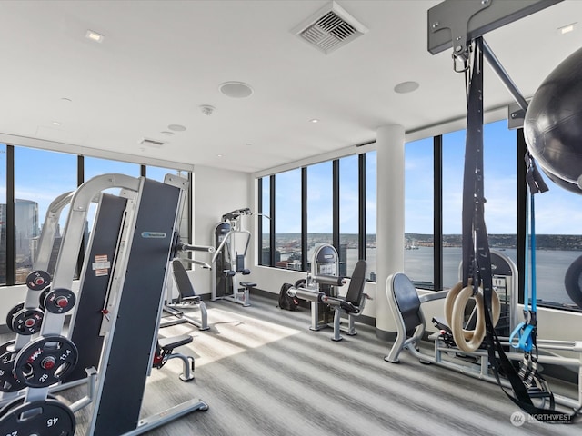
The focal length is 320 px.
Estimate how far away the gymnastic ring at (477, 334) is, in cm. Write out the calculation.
Opposite edges: (471, 285), (471, 352)
Physical size ≈ 20.6 cm
Size in the image = 352 - 285 = 67 px
Distance from the camera = focal length · physical size / size in the image = 320 · 20.6 / 67 = 98.4 cm
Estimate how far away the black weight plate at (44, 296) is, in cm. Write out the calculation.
Opposite edges: (49, 285), (41, 310)
Physical size ≈ 20.1 cm
Size in the image = √((49 - 41)² + (310 - 285)²) = 26 px
Distance from the camera = focal length · physical size / size in the image = 320 · 20.1 / 26 = 247.4 cm
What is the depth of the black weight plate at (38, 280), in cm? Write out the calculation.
Opposite edges: (26, 280), (51, 280)
Physical size ≈ 20.1 cm
Size in the image = 51 - 26 = 25 px
Distance from the camera = focal length · physical size / size in the image = 320 · 20.1 / 25 = 257.3 cm
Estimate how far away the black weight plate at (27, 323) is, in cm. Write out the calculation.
Opposite edges: (12, 321), (42, 321)
Physical size ≈ 22.9 cm
Size in the image = 42 - 12 = 30 px
Distance from the camera = focal length · physical size / size in the image = 320 · 22.9 / 30 = 244.3 cm
